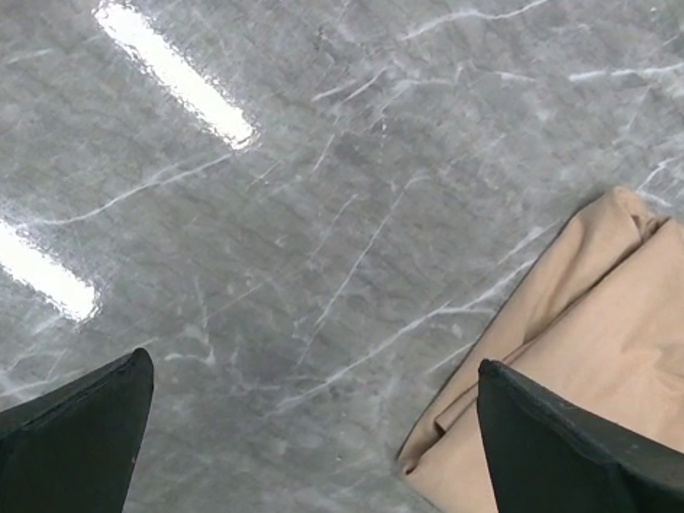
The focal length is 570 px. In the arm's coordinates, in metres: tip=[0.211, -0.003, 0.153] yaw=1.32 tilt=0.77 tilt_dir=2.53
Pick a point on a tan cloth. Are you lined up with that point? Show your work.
Tan cloth: at (613, 323)
Where the gripper would land if it went straight down: (232, 289)
Offset right in the picture ≈ 0.231 m
Offset up in the picture ≈ -0.028 m
Picture right, in the arm's axes = (cos(yaw), sin(yaw)) = (cos(1.32), sin(1.32)) = (0.248, 0.969)
Picture up, in the arm's axes = (-sin(yaw), cos(yaw)) = (-0.969, 0.248)
Move = offset right × picture right + offset up × picture up = 0.231 × (0.248, 0.969) + (-0.028) × (-0.969, 0.248) = (0.084, 0.217) m
Goal = tip + move = (0.211, -0.003) + (0.084, 0.217) = (0.295, 0.214) m
Distance to move = √(0.084² + 0.217²) = 0.233 m
Lined up (within 0.02 m)? 0.233 ≥ 0.02, so no
